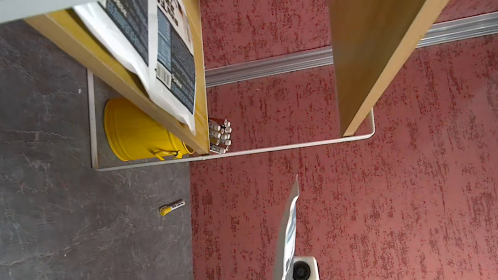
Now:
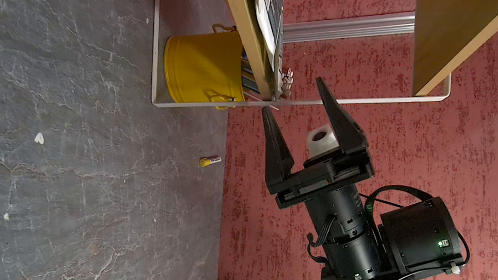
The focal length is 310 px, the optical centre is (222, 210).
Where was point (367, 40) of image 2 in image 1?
[314, 71]
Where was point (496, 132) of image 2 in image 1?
[445, 144]
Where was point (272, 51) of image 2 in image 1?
[188, 119]
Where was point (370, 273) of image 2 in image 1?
moved
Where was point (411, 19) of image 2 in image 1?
hidden
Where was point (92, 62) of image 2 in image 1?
[13, 147]
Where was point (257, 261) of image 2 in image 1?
out of view
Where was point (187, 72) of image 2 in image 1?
[128, 133]
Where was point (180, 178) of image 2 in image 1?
[136, 233]
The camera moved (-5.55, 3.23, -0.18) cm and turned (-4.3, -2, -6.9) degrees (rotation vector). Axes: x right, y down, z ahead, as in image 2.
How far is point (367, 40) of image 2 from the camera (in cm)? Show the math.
Same point in image 1: (314, 71)
Lens distortion: small, but non-square pixels can throw off triangulation
Estimated depth: about 83.2 cm
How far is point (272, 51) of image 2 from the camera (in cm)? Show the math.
Same point in image 1: (188, 119)
Lens distortion: small, but non-square pixels can throw off triangulation
Estimated depth: about 27.9 cm
